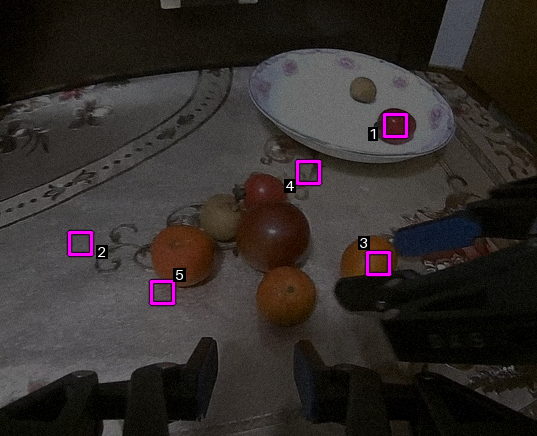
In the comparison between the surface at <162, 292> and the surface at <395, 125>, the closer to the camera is the surface at <162, 292>.
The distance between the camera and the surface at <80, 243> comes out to 22.3 cm.
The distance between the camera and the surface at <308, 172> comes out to 28.6 cm.
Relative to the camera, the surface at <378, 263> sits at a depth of 20.0 cm.
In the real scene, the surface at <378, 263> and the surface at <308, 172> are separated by 10.8 cm, point to point.
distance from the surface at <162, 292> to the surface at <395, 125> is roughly 21.9 cm
